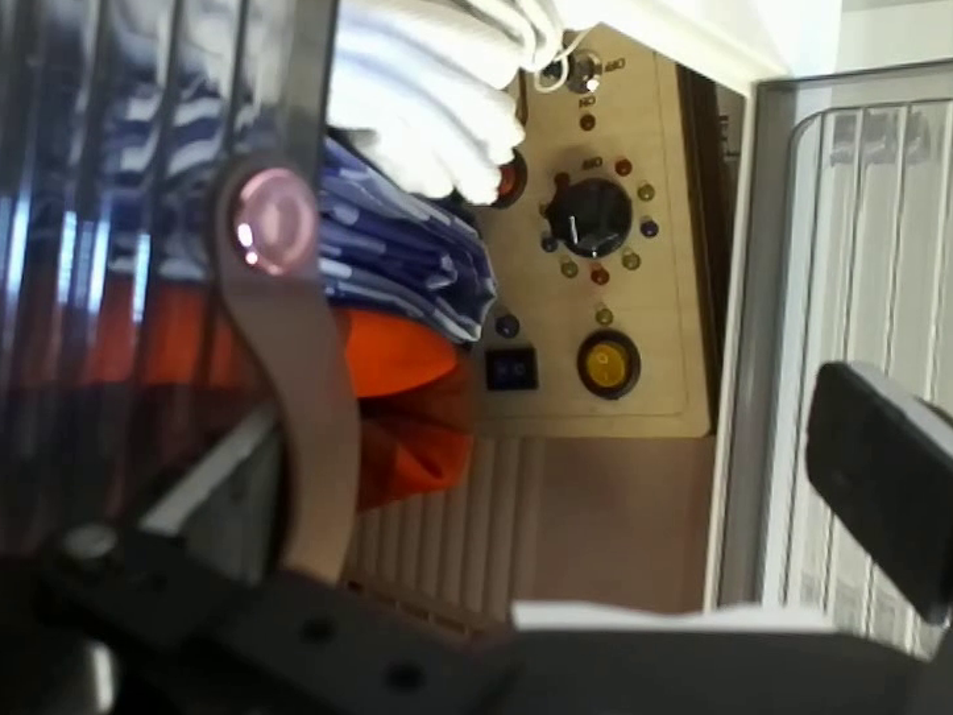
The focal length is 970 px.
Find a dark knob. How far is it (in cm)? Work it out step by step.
Pixel: (588, 214)
Edges: (551, 231), (631, 204)
Size in pixels = √((631 − 551)² + (231 − 204)²) = 84 px
Actual size ≈ 2.9 cm
Depth = focal length × actual size / size in pixels = 970 × 2.9 / 84 = 33.5 cm
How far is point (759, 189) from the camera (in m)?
0.29
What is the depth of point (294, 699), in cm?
9.5
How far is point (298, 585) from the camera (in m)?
0.09
